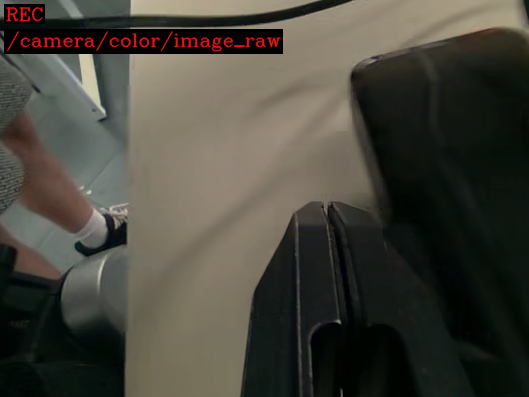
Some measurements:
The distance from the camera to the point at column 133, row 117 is 0.230 m.
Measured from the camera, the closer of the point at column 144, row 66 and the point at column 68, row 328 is the point at column 144, row 66.
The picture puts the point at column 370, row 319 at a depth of 0.058 m.
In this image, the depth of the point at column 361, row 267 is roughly 0.065 m.
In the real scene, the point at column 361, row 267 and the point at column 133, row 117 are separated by 0.200 m, point to point.
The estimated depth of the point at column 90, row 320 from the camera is 0.309 m.
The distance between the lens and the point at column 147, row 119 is 0.224 m.
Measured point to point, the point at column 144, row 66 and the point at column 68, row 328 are 0.220 m apart.
